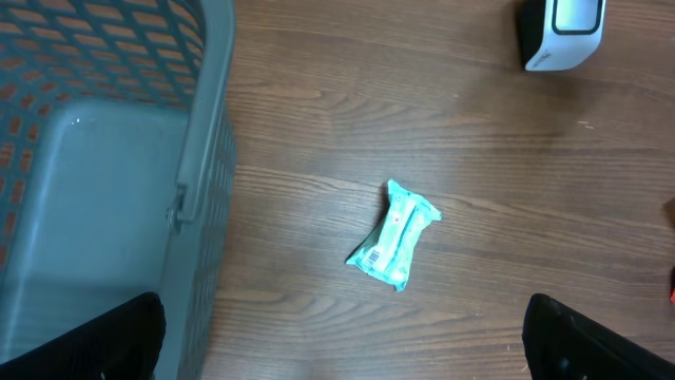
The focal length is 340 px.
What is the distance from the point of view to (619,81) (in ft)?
1.78

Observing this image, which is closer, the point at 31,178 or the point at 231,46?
the point at 231,46

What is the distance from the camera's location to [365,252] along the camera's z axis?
0.45 meters

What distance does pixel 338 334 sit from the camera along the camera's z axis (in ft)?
1.48

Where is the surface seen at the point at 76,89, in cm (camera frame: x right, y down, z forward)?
(-32.2, -12.5, 41.4)

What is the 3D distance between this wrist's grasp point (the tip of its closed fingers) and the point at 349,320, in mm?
386

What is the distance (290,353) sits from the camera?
1.452 ft

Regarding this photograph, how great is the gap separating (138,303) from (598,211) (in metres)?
0.61

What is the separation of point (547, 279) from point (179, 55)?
0.54 metres

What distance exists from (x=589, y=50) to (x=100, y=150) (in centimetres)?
68.7

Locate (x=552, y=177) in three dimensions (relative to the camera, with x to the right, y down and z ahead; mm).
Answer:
(319, -20, 510)

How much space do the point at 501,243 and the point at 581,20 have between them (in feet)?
1.08

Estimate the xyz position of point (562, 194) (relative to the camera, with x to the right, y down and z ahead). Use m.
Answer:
(0.334, 0.005, 0.508)

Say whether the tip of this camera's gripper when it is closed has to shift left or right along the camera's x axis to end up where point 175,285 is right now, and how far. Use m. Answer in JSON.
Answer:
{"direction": "left", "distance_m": 0.096}

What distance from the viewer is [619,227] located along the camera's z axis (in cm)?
51.0

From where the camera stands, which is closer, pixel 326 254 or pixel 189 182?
pixel 189 182

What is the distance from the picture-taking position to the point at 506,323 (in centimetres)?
47.5

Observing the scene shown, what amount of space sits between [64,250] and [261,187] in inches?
10.03

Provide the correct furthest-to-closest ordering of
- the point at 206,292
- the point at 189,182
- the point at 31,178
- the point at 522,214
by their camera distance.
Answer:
1. the point at 522,214
2. the point at 31,178
3. the point at 206,292
4. the point at 189,182

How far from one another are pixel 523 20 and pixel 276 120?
1.343ft

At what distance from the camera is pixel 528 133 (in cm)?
51.5

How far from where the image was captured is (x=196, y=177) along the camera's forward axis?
0.628 feet

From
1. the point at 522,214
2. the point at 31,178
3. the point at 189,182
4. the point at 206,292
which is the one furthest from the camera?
the point at 522,214

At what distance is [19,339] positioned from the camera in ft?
1.34

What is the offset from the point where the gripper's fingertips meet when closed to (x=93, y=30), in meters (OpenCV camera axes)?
(-0.205, -0.169, 0.189)

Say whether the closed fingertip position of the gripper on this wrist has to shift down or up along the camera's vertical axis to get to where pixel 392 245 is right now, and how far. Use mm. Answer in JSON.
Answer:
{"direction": "down", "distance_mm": 36}

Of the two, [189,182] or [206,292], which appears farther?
[206,292]
